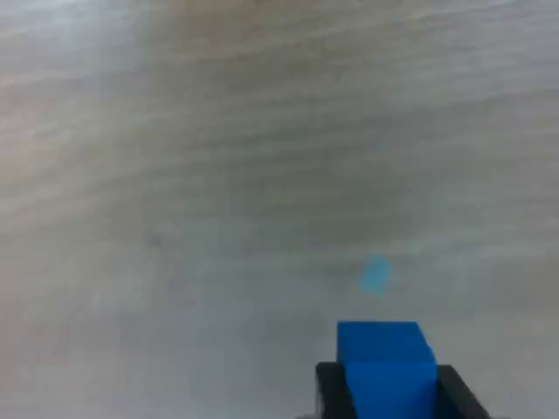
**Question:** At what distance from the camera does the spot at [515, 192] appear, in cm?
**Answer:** Around 19.9 cm

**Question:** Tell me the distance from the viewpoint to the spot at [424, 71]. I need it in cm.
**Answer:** Around 18.5 cm

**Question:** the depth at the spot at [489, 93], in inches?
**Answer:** Around 7.4 in

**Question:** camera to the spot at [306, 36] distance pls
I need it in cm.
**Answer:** Around 18.3 cm

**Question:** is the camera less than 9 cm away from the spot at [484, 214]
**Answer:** No

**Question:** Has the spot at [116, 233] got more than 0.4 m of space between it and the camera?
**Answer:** No

